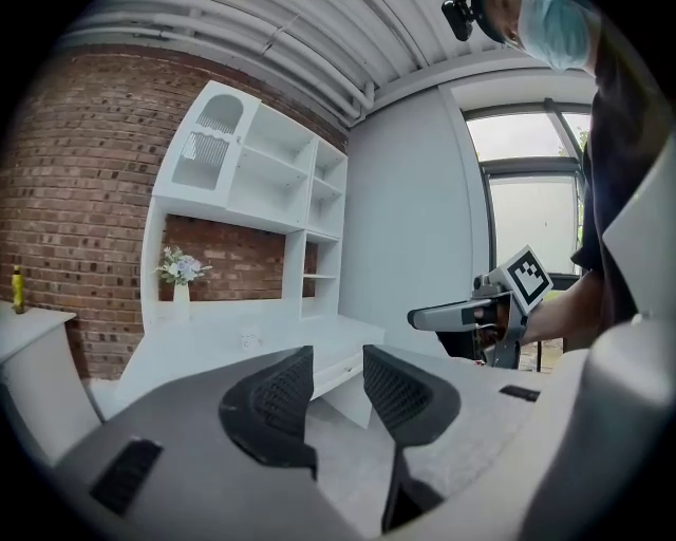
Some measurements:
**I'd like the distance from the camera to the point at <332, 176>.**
1160mm

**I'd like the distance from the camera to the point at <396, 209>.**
1114mm

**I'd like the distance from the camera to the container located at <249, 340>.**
465mm

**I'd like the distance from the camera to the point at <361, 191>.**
1341mm

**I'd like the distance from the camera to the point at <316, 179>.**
901mm

